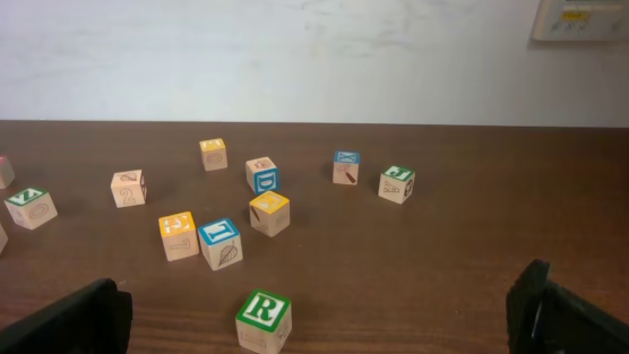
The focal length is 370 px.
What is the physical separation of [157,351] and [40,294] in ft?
0.422

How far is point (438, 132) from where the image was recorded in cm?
60.1

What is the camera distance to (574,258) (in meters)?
0.359

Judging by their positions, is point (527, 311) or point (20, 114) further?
point (20, 114)

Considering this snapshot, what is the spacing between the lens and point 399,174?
0.426 m

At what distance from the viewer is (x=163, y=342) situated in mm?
270

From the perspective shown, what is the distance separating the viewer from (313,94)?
597 mm

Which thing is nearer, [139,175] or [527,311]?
[527,311]

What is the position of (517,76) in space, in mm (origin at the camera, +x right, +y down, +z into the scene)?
(320, -159, 583)

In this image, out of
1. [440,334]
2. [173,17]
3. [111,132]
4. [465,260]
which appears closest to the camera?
[440,334]

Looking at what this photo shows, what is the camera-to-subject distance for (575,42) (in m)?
0.557

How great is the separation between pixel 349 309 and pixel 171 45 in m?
0.472

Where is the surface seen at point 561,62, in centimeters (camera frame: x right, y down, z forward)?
(38.2, -17.7, 57.3)

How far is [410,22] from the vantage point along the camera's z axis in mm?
540

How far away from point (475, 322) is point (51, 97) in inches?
27.26

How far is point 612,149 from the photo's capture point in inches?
22.03

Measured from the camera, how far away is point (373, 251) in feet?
1.179

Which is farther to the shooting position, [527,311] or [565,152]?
[565,152]

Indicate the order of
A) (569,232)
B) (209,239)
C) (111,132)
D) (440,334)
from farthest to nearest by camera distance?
(111,132) > (569,232) > (209,239) > (440,334)

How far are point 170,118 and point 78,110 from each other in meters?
0.158

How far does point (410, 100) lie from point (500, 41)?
6.09 inches

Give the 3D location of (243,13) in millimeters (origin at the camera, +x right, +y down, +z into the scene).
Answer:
(-105, -242, 531)

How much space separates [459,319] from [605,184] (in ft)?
1.072
